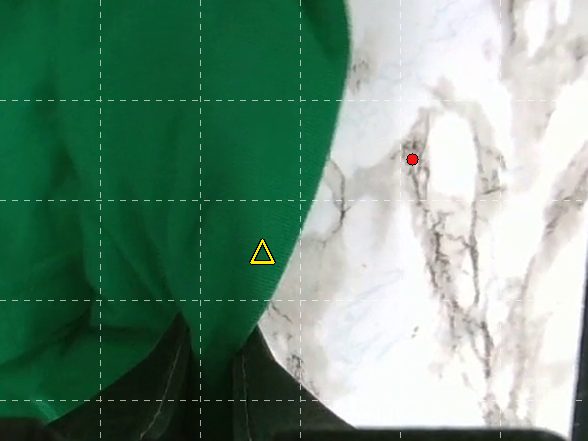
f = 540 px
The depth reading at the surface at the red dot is 220 mm.
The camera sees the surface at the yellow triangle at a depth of 113 mm.
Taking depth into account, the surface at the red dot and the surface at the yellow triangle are 123 mm apart.
